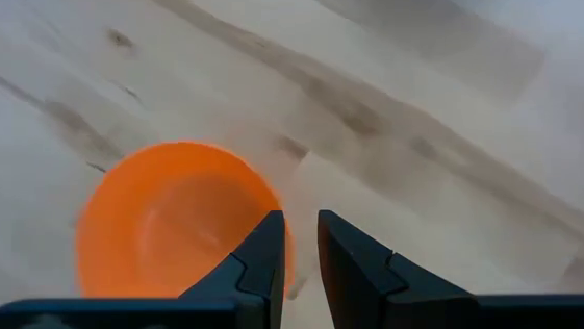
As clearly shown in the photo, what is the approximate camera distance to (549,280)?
20.9 centimetres

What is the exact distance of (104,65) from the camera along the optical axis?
23.2 centimetres

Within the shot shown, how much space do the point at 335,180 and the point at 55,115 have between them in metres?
0.201

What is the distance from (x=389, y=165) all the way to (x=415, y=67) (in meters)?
0.065

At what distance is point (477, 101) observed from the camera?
0.219m

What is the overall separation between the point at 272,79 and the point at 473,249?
16.6cm

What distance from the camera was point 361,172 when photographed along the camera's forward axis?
0.719ft

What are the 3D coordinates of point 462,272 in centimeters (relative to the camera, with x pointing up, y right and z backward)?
(-6.7, 10.5, -21.2)

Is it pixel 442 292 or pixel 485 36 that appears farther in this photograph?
pixel 485 36

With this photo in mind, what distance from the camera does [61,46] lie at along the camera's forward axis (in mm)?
234

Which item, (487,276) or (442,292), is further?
(487,276)

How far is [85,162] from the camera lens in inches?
8.98

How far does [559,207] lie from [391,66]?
0.134m

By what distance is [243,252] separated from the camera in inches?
2.95

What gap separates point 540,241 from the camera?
0.693 feet

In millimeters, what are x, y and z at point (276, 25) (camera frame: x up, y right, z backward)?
(93, -11, -228)

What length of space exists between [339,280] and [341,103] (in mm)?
155

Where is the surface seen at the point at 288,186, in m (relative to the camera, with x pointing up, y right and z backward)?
(-0.015, -0.002, -0.221)

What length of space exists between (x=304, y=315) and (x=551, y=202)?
0.550 ft

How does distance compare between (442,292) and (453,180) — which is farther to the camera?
(453,180)

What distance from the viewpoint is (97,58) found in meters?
0.233
